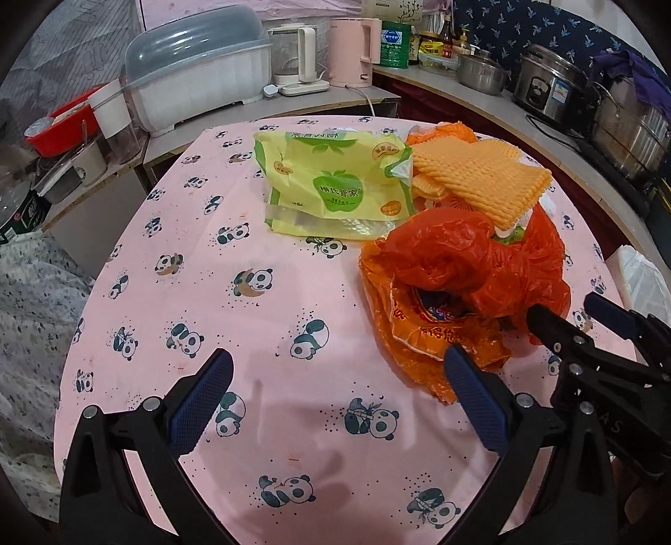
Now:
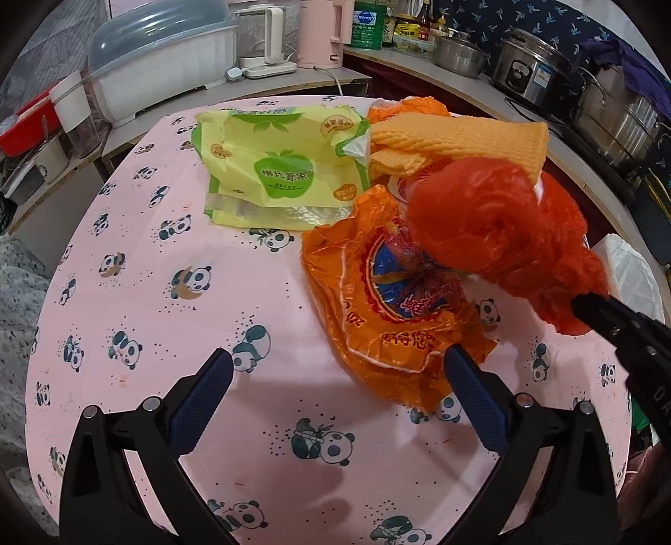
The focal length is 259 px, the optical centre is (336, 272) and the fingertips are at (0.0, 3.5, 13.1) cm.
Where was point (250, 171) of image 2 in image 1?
[310, 186]
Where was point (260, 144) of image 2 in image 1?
[317, 164]
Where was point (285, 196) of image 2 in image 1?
[340, 210]
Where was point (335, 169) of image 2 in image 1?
[381, 188]
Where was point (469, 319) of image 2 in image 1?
[491, 326]
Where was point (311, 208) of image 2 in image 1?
[362, 221]
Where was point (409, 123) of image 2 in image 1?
[443, 150]
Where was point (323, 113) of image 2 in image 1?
[373, 140]
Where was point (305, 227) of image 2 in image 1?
[357, 237]
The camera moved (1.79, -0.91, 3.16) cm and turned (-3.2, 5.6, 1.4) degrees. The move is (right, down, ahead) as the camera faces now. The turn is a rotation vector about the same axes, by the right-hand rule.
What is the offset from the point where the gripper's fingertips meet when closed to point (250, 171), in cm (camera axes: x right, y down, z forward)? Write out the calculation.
In image 1: (310, 186)
Lens distortion: too large to triangulate
Depth by eye ≈ 16.9 cm
Right of the camera ≈ -6.2 cm
Down from the camera ≈ -7.3 cm
From the fingertips = (right, down, depth) − fingertips = (-6.2, -7.3, 16.9) − (0.0, 3.5, 13.1) = (-6.2, -10.8, 3.8) cm
Between the fingers? no
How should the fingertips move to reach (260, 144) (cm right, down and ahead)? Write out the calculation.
In image 1: (317, 164)
Lens distortion: too large to triangulate
Depth by eye ≈ 16.7 cm
Right of the camera ≈ -5.6 cm
Down from the camera ≈ -9.4 cm
From the fingertips = (right, down, depth) − fingertips = (-5.6, -9.4, 16.7) − (0.0, 3.5, 13.1) = (-5.6, -12.9, 3.6) cm
Between the fingers? no
